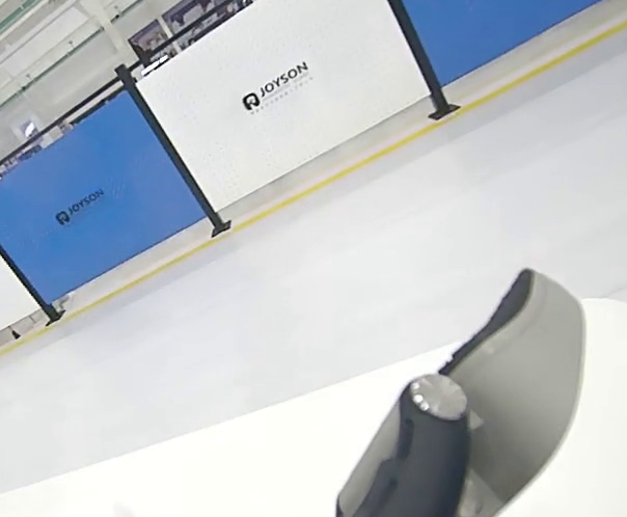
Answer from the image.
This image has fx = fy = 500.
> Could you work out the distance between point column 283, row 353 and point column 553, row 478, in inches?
~58.5 inches.
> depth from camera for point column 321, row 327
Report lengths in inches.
~74.2 inches.
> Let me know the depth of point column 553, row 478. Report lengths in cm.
~39.9 centimetres.
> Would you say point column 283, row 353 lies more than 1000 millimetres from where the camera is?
Yes.
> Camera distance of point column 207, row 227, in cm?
~334.1 centimetres.
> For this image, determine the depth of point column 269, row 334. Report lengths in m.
~2.002 metres.
